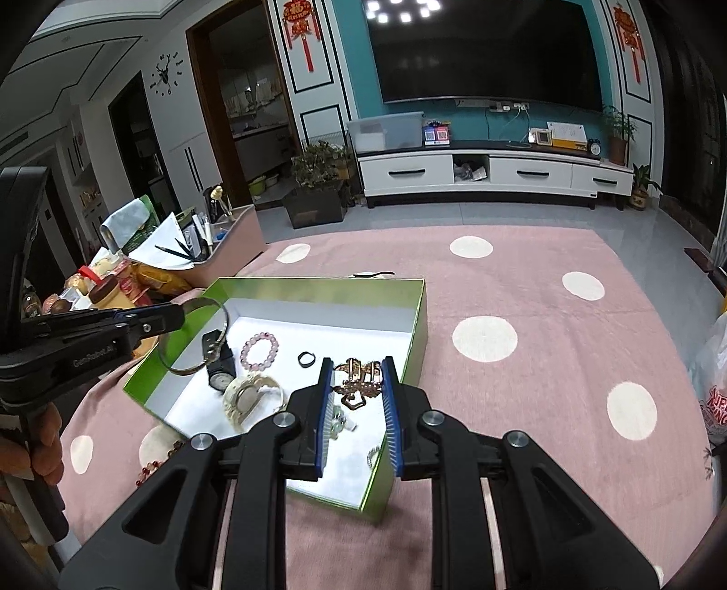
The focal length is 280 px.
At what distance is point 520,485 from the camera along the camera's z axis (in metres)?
0.05

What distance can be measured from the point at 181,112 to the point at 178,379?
293.3 centimetres

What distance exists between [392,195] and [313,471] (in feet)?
6.25

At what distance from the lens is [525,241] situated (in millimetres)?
417

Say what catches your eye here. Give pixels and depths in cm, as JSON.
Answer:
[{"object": "ornate gold-coloured hair clip", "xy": [357, 386], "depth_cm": 11.4}, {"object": "box", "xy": [420, 312], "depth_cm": 23.1}]

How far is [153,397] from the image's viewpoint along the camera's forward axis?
24.3 cm

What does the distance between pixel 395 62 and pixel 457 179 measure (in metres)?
0.94

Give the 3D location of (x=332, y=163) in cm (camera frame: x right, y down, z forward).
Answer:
(-19.1, -93.7, 183.5)

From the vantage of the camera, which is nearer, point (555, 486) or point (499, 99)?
point (555, 486)

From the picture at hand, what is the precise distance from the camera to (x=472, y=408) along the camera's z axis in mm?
220

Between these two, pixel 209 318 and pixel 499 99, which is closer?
pixel 209 318

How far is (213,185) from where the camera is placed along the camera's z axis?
7.822 ft

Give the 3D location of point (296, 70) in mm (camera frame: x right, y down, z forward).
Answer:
(-476, -1689, 1566)

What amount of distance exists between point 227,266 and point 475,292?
429 millimetres

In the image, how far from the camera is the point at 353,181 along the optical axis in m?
1.92

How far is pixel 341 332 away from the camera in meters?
0.33

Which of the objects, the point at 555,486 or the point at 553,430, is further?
the point at 553,430

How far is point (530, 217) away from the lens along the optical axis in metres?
1.43
